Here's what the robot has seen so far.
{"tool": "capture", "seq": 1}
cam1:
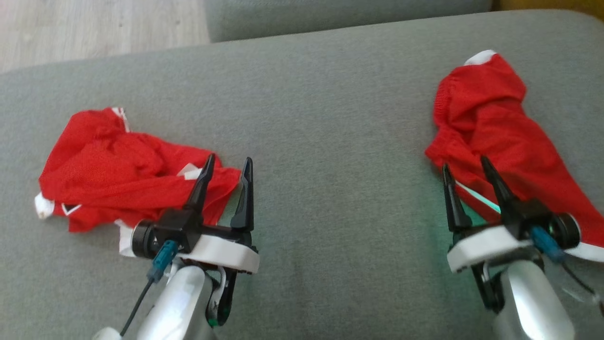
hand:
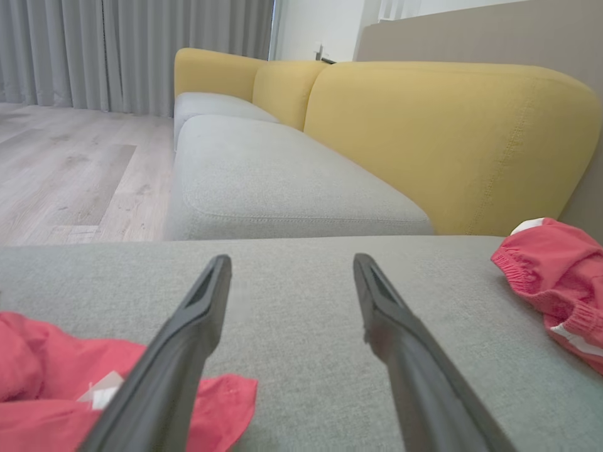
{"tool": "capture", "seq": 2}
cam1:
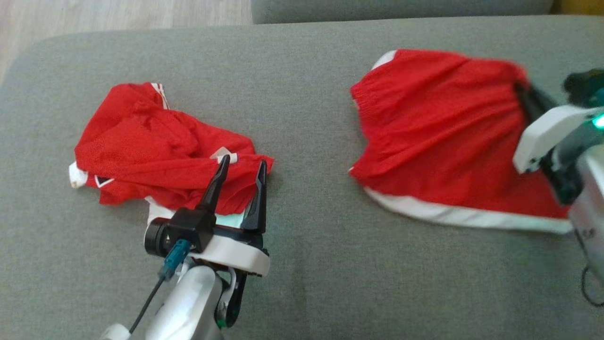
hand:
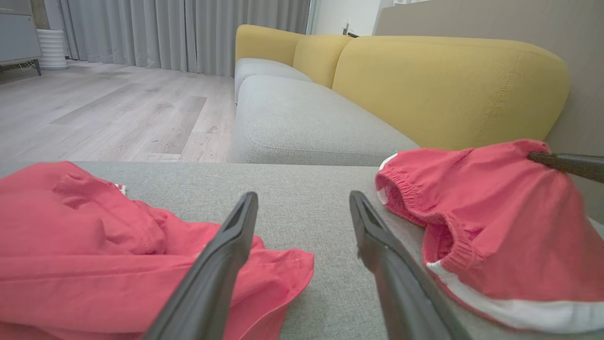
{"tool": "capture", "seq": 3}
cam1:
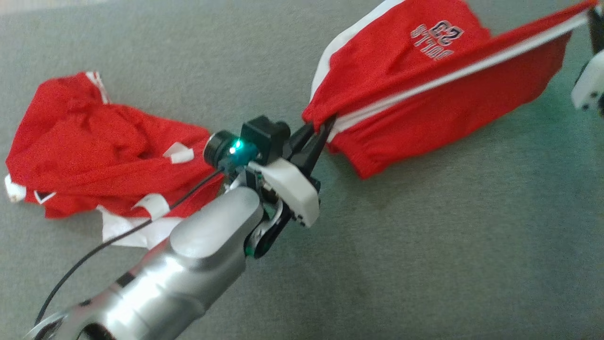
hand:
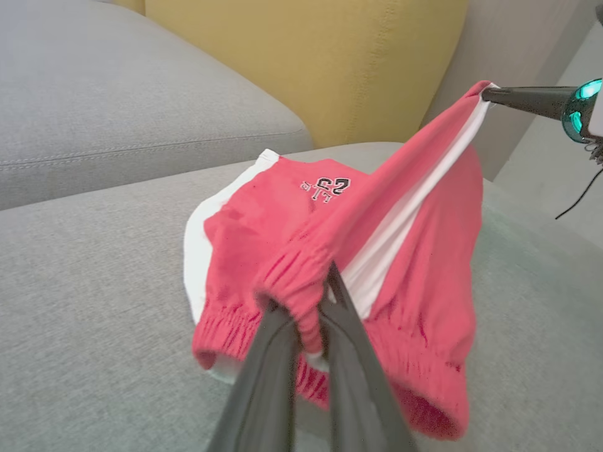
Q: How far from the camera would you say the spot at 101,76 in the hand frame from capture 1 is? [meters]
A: 2.82 m.
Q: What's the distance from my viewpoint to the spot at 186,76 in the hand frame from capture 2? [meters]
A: 2.74 m.
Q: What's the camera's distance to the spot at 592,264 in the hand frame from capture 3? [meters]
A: 0.36 m.
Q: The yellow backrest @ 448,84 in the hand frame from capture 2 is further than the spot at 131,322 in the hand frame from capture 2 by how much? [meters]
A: 0.60 m.
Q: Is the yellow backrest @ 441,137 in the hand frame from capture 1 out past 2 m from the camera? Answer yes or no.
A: No.
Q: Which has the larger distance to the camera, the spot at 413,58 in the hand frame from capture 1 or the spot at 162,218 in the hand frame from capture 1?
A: The spot at 413,58 in the hand frame from capture 1.
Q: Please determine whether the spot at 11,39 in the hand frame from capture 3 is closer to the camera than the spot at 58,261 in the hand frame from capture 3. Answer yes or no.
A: No.
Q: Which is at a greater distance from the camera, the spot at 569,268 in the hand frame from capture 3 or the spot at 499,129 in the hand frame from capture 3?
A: The spot at 499,129 in the hand frame from capture 3.
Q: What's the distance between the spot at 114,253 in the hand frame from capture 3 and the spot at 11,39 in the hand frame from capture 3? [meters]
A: 0.63 m.
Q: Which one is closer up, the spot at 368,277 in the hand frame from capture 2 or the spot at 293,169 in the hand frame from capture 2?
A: The spot at 368,277 in the hand frame from capture 2.
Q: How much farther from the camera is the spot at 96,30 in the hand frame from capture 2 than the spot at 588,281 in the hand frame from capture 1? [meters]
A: 2.27 m.
